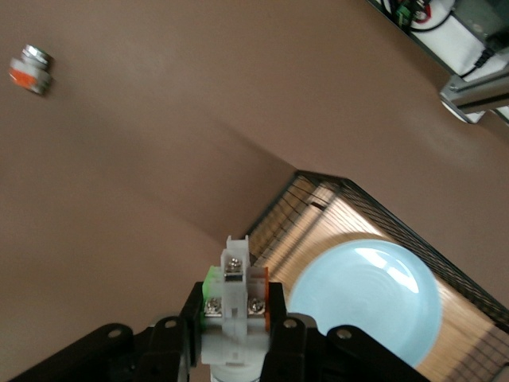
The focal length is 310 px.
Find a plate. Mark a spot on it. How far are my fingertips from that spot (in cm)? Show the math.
Where the fingertips would meet: at (237, 311), depth ≈ 16.4 cm
Plate: at (371, 286), depth ≈ 37.2 cm
Forward = object depth - fingertip depth = 37.2 - 16.4 = 20.8 cm
Right of the fingertips ≈ 14.9 cm
Down from the fingertips ≈ 4.9 cm
Distance = √(forward² + right² + down²) = √(20.8² + 14.9² + 4.9²) = 26.1 cm
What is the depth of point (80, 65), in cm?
49.0
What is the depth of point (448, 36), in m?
0.500
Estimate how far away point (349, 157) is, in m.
0.518
